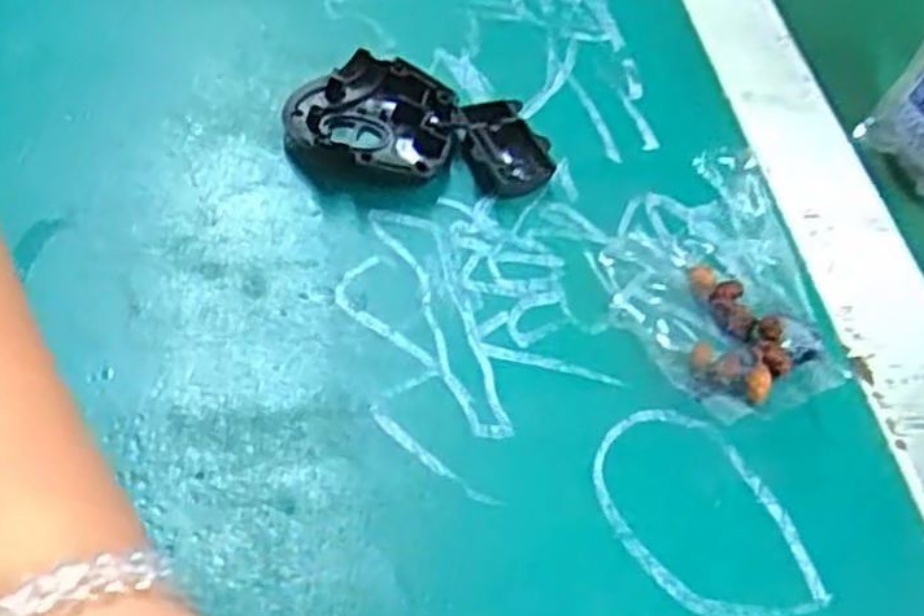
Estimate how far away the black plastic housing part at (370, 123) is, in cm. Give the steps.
Endpoints: (288, 97), (457, 141)
True size ≈ 6.3 cm
Size in pixels = √((457 - 288)² + (141 - 97)²) = 175 px
Focal length ≈ 940 px
Distance = focal length · true size / size in pixels = 940 · 6.3 / 175 = 33.8 cm
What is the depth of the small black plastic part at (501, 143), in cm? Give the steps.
Endpoints: (507, 99), (507, 198)
True size ≈ 3.6 cm
Size in pixels = 198 - 99 = 99 px
Distance = focal length · true size / size in pixels = 940 · 3.6 / 99 = 34.2 cm
